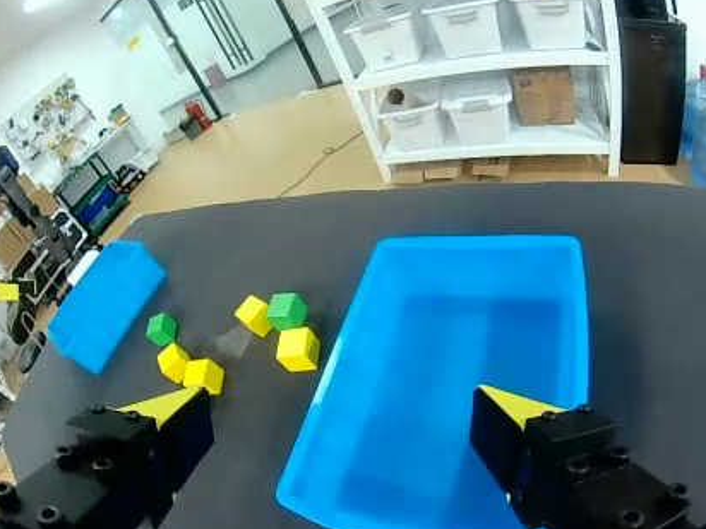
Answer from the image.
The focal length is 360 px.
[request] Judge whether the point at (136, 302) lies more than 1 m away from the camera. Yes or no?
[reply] No.
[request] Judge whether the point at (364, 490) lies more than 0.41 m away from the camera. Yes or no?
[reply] No.
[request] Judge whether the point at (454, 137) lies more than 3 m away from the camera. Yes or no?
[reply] No.
